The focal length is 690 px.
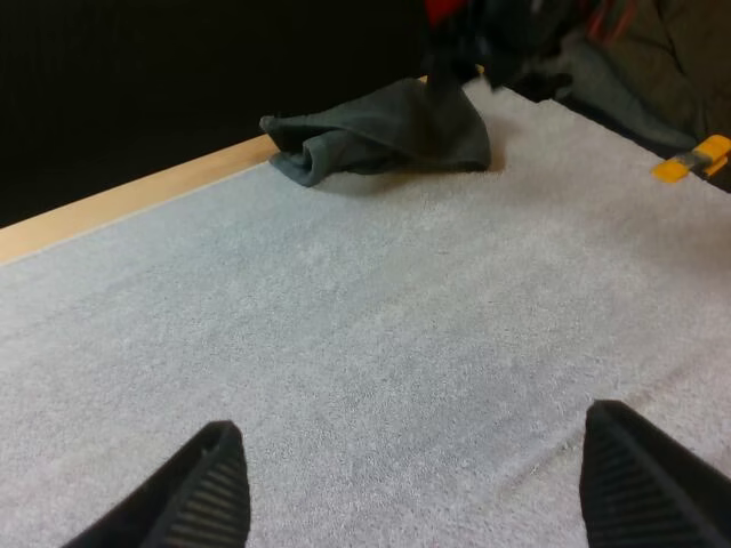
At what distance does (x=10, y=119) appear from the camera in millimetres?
697

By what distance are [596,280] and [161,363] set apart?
37.1 centimetres

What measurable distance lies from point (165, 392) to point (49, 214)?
0.846ft

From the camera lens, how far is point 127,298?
1.908ft

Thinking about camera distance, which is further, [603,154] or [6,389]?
[603,154]

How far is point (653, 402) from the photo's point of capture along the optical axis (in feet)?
1.695

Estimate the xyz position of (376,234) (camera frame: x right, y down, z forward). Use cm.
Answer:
(-0.8, -4.8, 65.1)

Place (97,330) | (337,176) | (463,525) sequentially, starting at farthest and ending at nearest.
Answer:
(337,176) → (97,330) → (463,525)

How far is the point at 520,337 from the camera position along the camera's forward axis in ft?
1.843

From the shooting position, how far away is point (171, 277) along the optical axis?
600 mm

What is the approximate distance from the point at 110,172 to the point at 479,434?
1.589ft

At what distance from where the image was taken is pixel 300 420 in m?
0.497

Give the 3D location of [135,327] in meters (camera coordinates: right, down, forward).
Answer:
(-0.199, 0.033, 0.559)

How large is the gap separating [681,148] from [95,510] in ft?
2.312

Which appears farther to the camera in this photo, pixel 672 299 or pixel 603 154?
pixel 603 154

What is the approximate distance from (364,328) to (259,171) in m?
0.243

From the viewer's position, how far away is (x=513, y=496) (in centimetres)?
45.8

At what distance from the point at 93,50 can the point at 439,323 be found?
17.95 inches

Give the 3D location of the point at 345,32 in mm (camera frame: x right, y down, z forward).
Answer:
(-49, -311, 859)

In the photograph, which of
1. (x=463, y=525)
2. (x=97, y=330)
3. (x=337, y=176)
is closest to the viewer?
(x=463, y=525)

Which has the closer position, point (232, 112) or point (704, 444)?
point (704, 444)

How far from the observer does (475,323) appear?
1.874 feet

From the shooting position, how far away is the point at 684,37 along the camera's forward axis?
988 millimetres
